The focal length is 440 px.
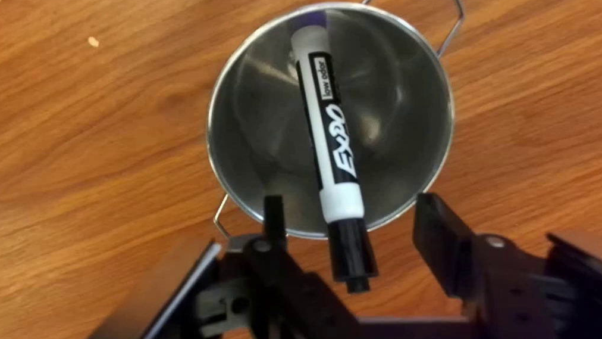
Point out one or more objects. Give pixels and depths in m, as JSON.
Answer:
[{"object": "reddish-brown desk", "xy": [77, 133], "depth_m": 0.233}, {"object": "small grey metal cup", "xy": [422, 117], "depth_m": 0.191}, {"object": "marker", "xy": [336, 128], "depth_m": 0.180}]

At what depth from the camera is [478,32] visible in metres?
0.217

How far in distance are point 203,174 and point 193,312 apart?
146 millimetres

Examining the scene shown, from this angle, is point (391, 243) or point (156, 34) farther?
point (391, 243)

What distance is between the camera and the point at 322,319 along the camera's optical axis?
8.8cm

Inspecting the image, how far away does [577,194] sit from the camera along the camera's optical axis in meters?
0.252

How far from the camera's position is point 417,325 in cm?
9.6

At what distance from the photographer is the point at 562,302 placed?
119 millimetres

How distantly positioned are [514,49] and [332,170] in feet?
0.392

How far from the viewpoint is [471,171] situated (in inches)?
9.68

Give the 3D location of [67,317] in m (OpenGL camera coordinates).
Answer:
(-0.155, -0.098, -0.283)

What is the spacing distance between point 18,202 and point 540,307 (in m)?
0.265

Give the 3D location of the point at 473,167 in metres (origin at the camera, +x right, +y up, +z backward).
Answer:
(0.095, 0.001, -0.245)

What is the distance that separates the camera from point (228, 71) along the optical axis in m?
0.168

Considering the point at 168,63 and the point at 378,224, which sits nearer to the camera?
the point at 378,224

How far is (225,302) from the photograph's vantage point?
0.375 feet

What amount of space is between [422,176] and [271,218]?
0.070 metres

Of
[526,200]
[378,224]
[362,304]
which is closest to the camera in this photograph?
[378,224]
